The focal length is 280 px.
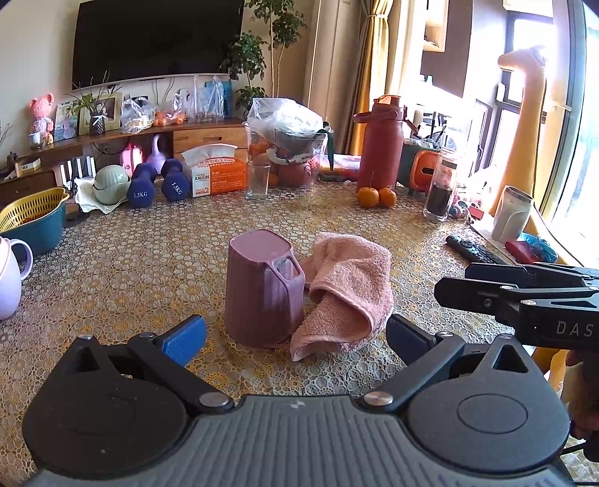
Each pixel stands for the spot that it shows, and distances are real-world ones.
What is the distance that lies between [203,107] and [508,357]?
195.2 centimetres

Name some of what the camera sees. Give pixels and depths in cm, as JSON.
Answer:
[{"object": "container", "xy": [262, 292], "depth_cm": 24.6}, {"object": "table", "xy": [112, 269], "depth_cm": 35.4}, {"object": "pink terry towel", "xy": [348, 289], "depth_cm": 26.5}]

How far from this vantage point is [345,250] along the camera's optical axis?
0.324 metres

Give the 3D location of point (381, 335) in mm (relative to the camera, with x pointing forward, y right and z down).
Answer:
(309, 100, 101)

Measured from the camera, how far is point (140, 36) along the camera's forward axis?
123.6 centimetres

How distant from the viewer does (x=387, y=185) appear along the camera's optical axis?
26.12 inches

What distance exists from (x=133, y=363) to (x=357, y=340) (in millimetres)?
209

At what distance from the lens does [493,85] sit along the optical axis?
1.955m

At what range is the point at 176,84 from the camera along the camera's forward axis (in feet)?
5.290

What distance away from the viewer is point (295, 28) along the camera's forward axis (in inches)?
57.92

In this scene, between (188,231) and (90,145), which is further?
(90,145)

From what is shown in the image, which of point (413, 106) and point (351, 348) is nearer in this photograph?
point (351, 348)

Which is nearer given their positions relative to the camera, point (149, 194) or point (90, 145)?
point (149, 194)

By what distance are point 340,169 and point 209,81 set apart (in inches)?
57.45

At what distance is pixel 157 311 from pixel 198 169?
359mm

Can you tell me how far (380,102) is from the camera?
603 mm

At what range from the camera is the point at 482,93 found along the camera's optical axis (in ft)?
6.457

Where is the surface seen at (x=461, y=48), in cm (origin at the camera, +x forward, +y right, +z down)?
(169.4, 147.8, -180.1)
